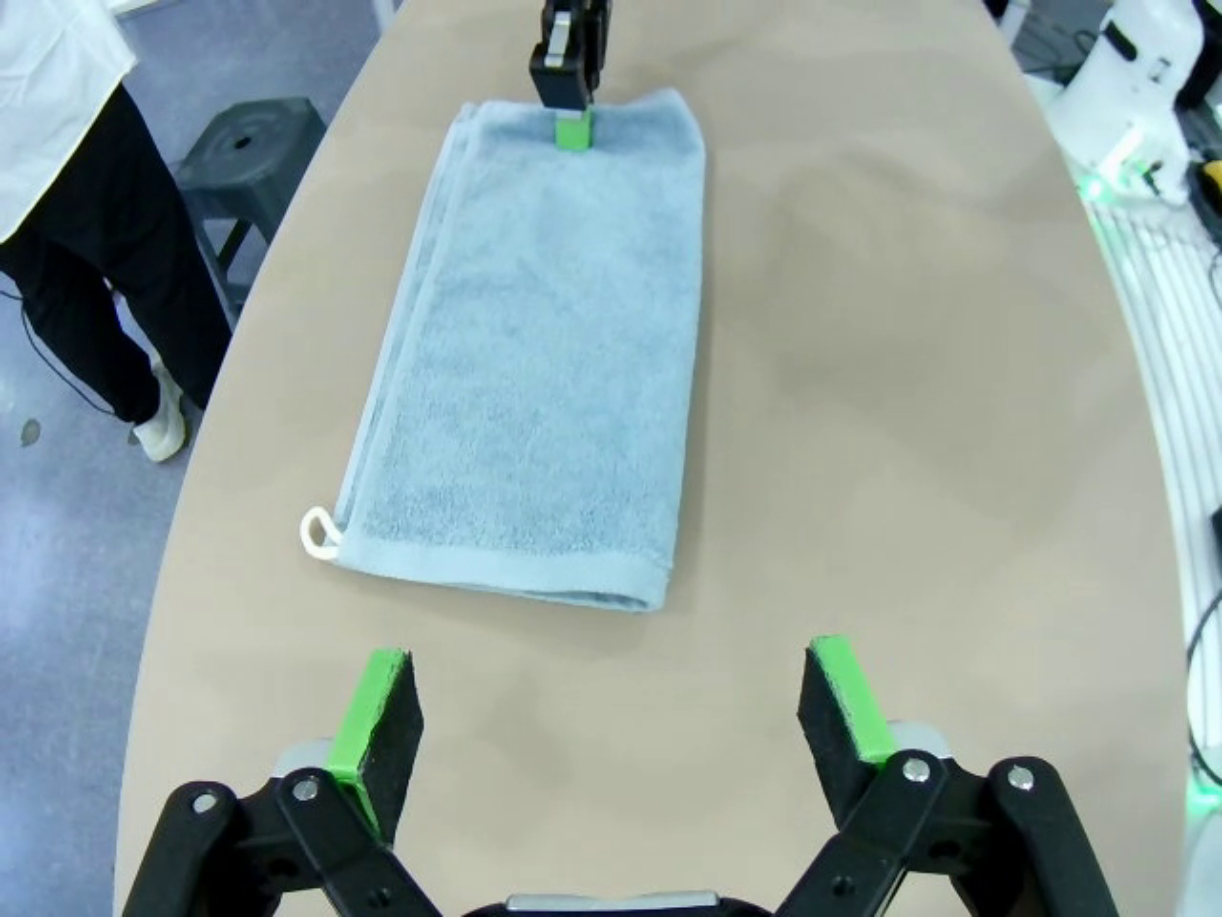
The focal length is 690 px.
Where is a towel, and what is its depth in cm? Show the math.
Position in the image: (545, 365)
Endpoints: (392, 314), (696, 358)
Apparent size = √((696 - 392)² + (358 - 314)²) = 307 px
True size ≈ 17.7 cm
Distance from the camera = focal length · true size / apparent size = 690 · 17.7 / 307 = 39.8 cm
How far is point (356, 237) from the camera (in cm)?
41.3
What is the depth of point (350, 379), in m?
0.370
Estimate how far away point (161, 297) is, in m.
0.873
